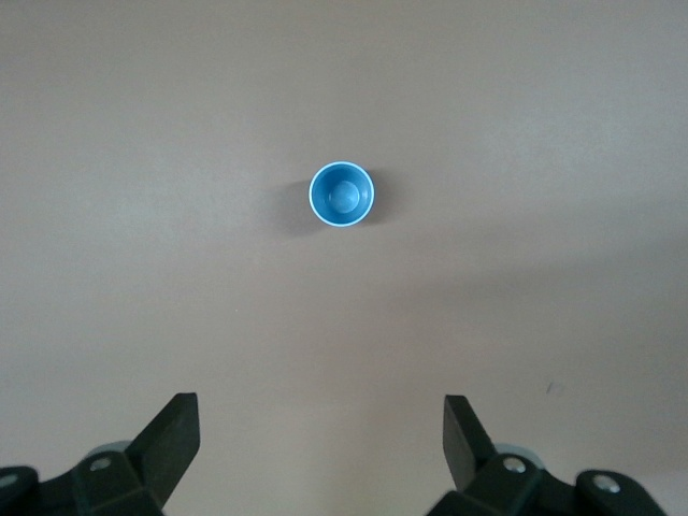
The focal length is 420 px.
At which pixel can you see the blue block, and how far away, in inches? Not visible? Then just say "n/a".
n/a
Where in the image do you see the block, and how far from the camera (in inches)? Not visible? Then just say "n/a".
n/a
At which pixel can you see the blue cup, and how far away, in inches? Not visible? Then just say "n/a".
(343, 195), 23.8 in
